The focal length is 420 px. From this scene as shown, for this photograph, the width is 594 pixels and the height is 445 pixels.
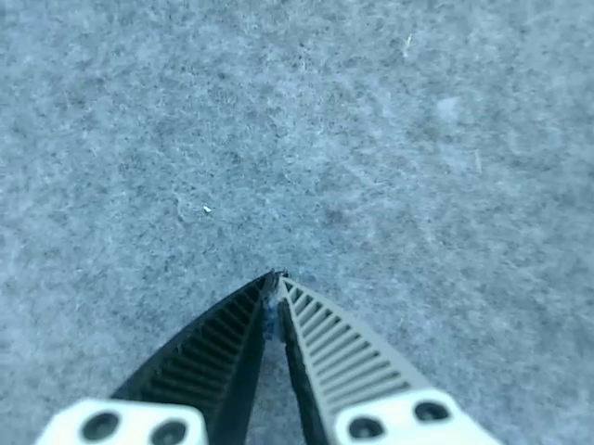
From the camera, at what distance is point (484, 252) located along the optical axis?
124 millimetres

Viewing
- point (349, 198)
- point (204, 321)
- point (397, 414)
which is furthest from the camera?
point (349, 198)

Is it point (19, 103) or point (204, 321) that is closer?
point (204, 321)

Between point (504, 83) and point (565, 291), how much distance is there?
63mm

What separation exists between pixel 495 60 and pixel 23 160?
0.158 meters

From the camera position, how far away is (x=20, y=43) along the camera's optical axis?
149 mm

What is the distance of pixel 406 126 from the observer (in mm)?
127

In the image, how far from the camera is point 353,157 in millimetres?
129

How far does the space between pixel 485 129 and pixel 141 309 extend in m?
0.122

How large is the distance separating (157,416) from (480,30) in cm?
13.1

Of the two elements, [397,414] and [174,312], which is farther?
[174,312]

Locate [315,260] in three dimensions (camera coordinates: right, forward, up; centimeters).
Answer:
(0.6, 13.0, -1.2)

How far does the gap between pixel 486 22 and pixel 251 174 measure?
84mm

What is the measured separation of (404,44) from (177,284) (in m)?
0.104

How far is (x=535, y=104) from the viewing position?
0.404 feet

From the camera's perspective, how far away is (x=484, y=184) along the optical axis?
0.124 metres

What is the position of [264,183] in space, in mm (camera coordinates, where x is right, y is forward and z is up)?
(-10, 134, 13)

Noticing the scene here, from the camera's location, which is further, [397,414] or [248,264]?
[248,264]

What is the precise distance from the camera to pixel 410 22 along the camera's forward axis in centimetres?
12.9

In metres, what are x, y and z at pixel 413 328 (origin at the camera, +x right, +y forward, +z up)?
(0.035, 0.126, -0.032)

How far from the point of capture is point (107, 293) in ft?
0.462

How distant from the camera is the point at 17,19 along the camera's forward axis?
15.0 cm

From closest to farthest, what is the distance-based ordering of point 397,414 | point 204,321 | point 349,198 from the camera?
1. point 397,414
2. point 204,321
3. point 349,198
